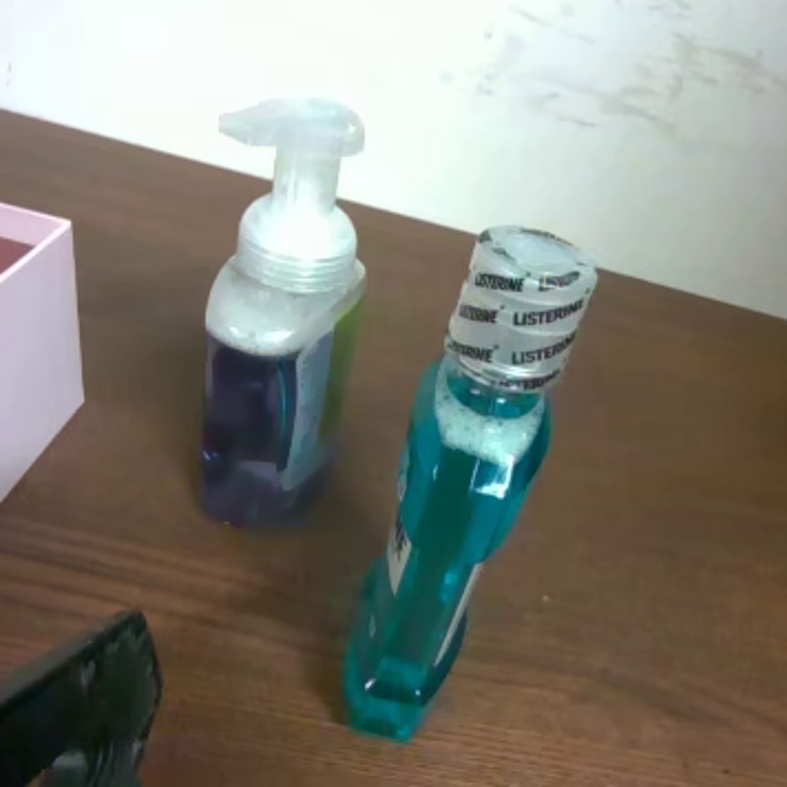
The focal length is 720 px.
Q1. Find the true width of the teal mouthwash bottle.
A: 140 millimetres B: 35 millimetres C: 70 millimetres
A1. B

